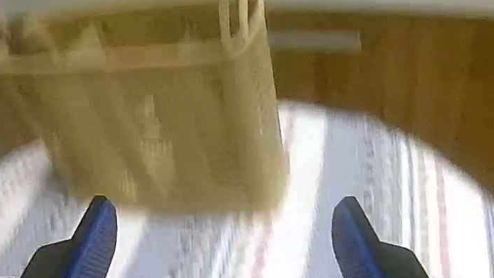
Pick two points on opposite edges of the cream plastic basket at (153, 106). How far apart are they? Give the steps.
Actual size ≈ 15.8 cm
Edges: (123, 10), (213, 210)
Size in the image = √((213 − 123)² + (210 − 10)²) = 219 px
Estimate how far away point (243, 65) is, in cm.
22.7
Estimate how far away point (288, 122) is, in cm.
37.9
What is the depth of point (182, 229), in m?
0.313
